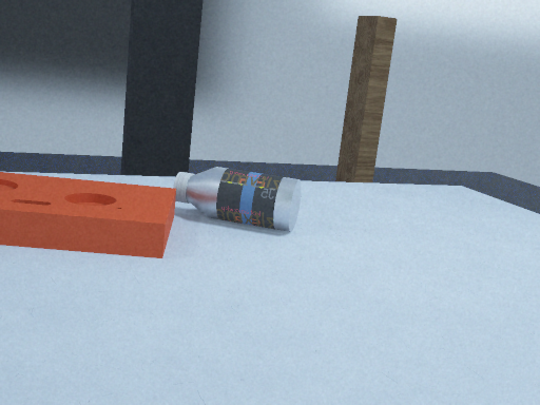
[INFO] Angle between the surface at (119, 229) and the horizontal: 90°
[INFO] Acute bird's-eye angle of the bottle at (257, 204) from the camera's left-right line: 14°
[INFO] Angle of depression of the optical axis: 13°
